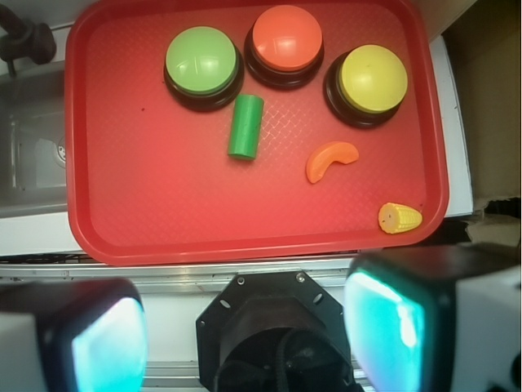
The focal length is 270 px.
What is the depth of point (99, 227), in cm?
28.8
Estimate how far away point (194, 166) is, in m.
0.29
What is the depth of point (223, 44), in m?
0.27
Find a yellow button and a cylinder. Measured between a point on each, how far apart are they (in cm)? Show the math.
Yellow button: at (373, 80), depth ~ 26.6 cm
Cylinder: at (244, 126), depth ~ 27.3 cm
Difference in the image plane ~ 13.9 cm
Depth difference = 27.3 - 26.6 = 0.7 cm
Straight-line distance = sqrt(difference in the image plane**2 + depth difference**2) = sqrt(13.9**2 + 0.7**2) = 13.9 cm
